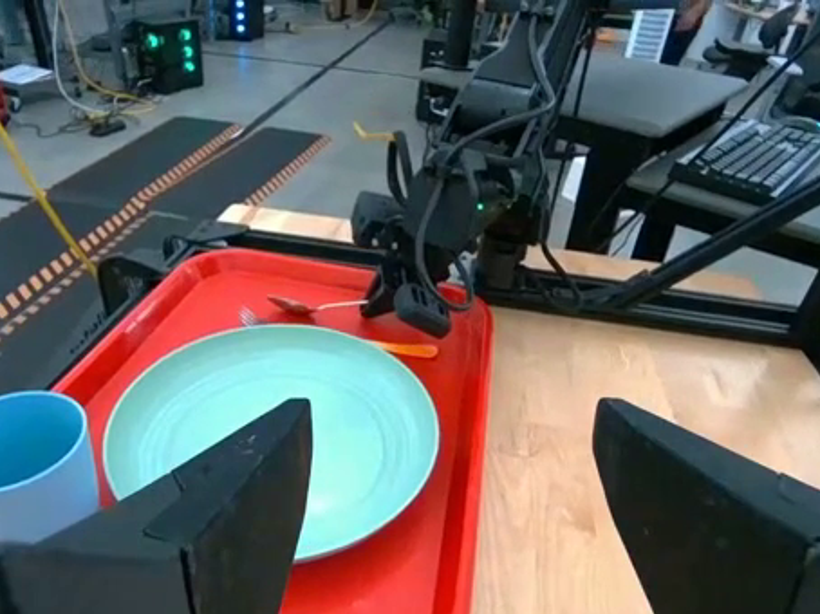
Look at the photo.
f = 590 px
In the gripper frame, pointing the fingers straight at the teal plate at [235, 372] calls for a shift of 15.9 centimetres left and 15.6 centimetres down.
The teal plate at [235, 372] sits 43.8 centimetres from the gripper's fingertips.
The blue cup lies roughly 35.2 centimetres from the fingertips.
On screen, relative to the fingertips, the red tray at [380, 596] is lower.
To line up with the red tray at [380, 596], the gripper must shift left.
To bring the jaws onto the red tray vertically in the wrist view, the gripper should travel 23.2 centimetres down.
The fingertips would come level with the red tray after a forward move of 19.7 centimetres.
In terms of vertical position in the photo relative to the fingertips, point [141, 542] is further down.
